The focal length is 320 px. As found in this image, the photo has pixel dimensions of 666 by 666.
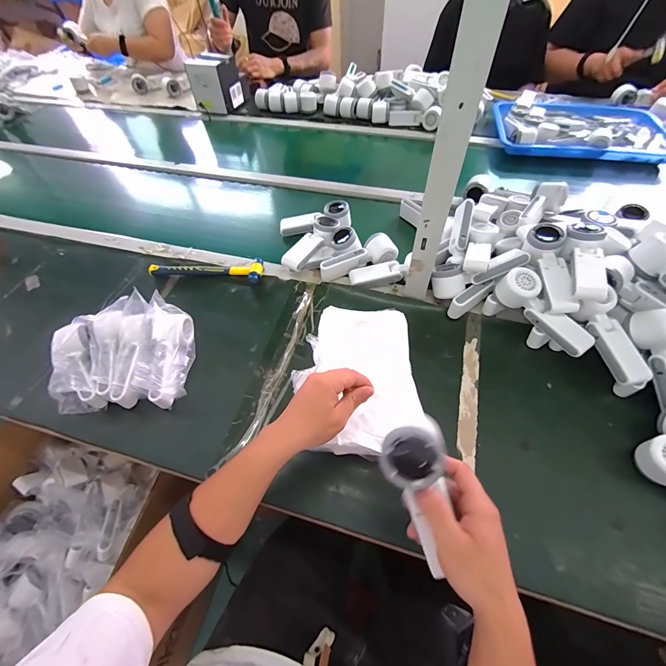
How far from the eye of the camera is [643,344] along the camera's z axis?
1.572ft

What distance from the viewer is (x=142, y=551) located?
0.333 metres

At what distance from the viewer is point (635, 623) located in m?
0.364

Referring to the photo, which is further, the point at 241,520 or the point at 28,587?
the point at 28,587

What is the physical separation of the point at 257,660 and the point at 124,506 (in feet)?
1.328

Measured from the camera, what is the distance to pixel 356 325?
1.773 ft

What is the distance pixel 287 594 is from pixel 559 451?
1.570ft

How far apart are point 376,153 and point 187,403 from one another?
6.523 ft

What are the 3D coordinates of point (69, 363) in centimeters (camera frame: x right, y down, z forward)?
(-42.2, 4.9, 51.2)

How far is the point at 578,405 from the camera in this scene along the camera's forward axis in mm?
513

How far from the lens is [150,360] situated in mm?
512

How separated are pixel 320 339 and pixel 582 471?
42.8cm

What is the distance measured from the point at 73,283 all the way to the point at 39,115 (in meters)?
1.097

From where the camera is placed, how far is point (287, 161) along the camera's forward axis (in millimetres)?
1850

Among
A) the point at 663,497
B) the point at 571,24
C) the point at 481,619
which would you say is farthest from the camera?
the point at 571,24

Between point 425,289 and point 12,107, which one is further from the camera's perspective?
point 12,107

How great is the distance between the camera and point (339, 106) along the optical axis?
1.085m

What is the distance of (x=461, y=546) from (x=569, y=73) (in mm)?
1748

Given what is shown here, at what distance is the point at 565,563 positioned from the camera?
39.7 cm

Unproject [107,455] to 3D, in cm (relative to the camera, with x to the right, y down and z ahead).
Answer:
(-52.7, 28.7, 74.7)

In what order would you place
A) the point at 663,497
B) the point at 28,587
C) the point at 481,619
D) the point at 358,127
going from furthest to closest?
the point at 358,127, the point at 28,587, the point at 663,497, the point at 481,619

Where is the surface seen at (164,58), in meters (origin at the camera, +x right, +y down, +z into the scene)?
(-0.759, -1.233, 1.437)

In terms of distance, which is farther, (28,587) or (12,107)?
(12,107)
